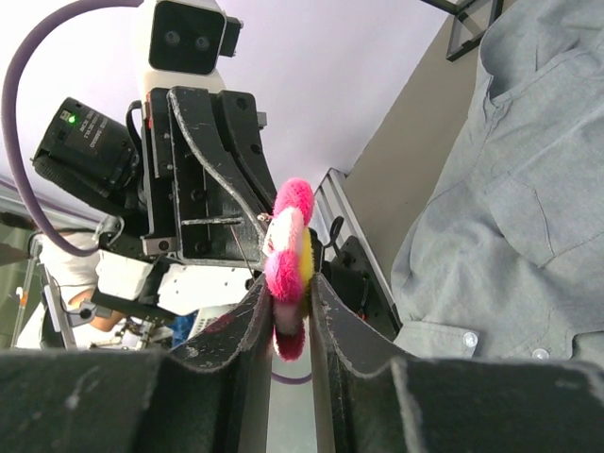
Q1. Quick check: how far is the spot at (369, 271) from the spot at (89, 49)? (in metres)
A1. About 0.520 m.

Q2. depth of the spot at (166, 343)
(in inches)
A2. 119.4 in, roughly.

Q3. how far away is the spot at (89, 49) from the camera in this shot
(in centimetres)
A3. The depth is 54.3 cm.

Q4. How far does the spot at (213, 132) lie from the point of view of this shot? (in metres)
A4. 0.205 m or so.

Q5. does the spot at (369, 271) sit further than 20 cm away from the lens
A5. yes

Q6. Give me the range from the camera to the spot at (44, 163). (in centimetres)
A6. Estimated at 25.1 cm.

